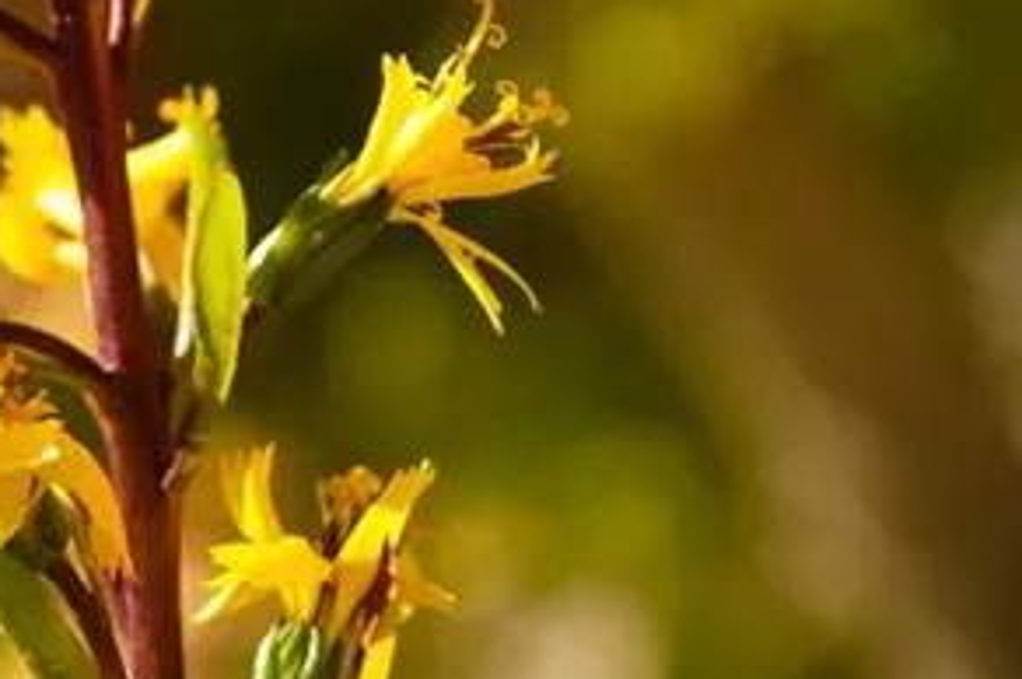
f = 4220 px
- how far away is the lance-shaped leaf at 211,260 from the camera in this shot
A) 24.5 cm
B) 49.7 cm
C) 34.9 cm
D) 70.8 cm
- A
- Depth estimate for point 120,554, please.
A) 24.3 cm
B) 11.3 cm
C) 16.6 cm
- A
- How far does the camera sit from point 96,631?
A) 39.5 cm
B) 24.2 cm
- B
- Give me the depth of point 365,593.
A) 12.8 cm
B) 47.2 cm
C) 6.6 cm
D) 24.6 cm
- D
- If you measured straight from the lance-shaped leaf at 211,260 to point 120,554 with a ruler, what would you get? In cm, please.
- 1.8 cm
- Tell me the distance between point 365,593 and point 96,631. In cm, please.
- 1.6 cm
